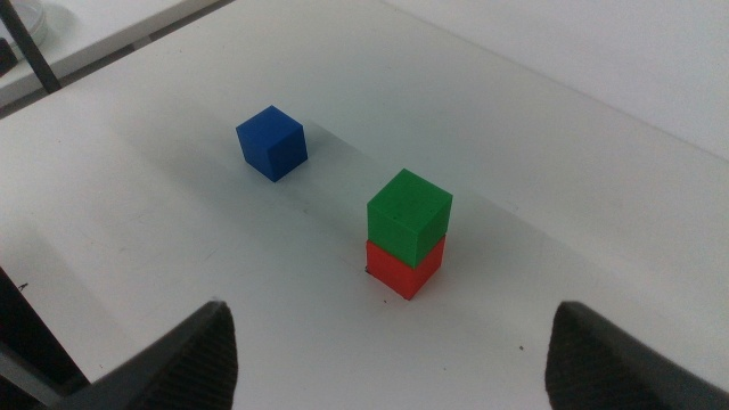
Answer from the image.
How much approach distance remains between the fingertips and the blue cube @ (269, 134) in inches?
16.8

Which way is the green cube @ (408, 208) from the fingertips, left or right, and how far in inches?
right 1.0

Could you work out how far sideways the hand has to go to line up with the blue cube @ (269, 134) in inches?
left 4.2

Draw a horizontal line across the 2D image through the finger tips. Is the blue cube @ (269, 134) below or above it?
above

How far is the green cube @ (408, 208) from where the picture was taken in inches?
15.8

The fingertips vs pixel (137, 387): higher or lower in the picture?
higher

